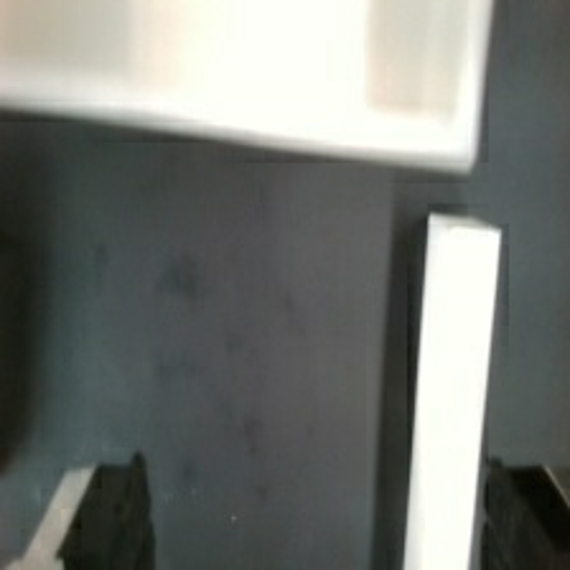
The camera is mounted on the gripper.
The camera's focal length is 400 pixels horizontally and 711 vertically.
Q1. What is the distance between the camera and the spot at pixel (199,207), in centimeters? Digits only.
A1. 20.3

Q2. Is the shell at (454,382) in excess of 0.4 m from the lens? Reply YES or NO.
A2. NO

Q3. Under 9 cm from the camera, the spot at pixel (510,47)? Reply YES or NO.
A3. NO

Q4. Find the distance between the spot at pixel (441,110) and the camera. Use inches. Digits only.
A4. 7.7

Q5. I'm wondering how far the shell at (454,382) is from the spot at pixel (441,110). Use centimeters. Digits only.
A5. 7.4

